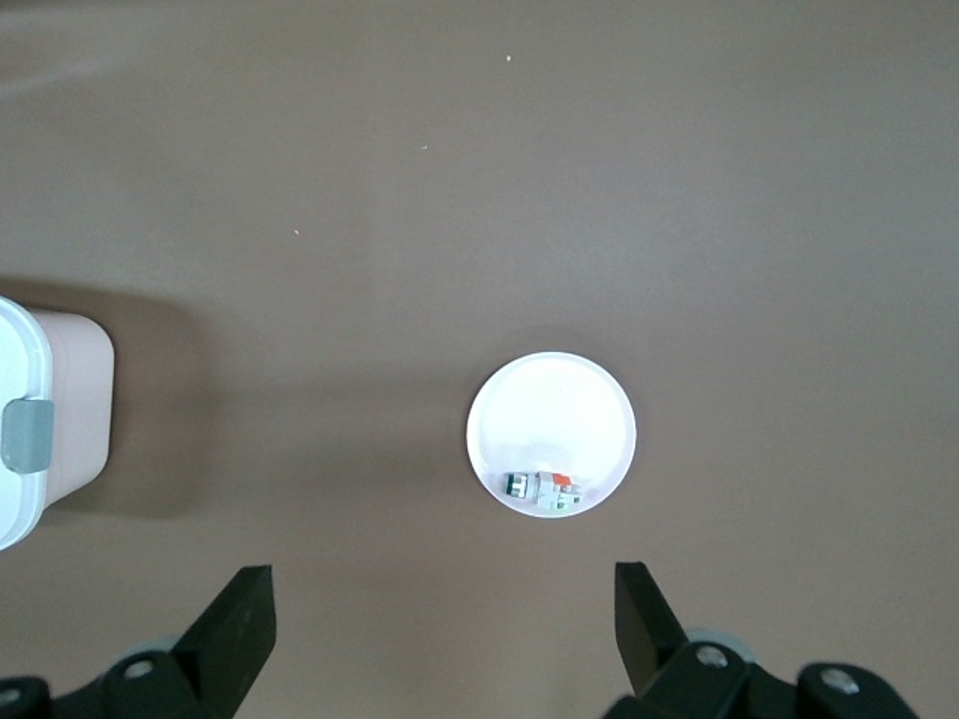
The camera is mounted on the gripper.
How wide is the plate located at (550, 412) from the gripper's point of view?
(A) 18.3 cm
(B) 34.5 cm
A
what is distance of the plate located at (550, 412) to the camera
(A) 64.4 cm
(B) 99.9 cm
A
